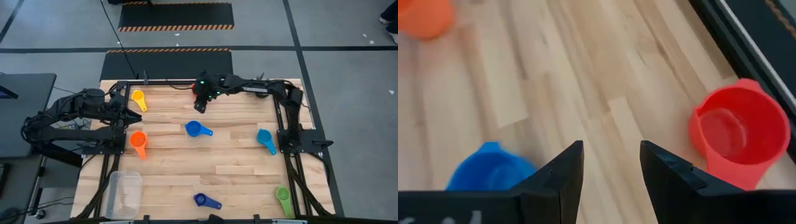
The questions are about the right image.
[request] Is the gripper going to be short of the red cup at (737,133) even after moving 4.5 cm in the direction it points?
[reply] yes
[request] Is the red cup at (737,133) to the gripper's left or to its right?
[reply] right
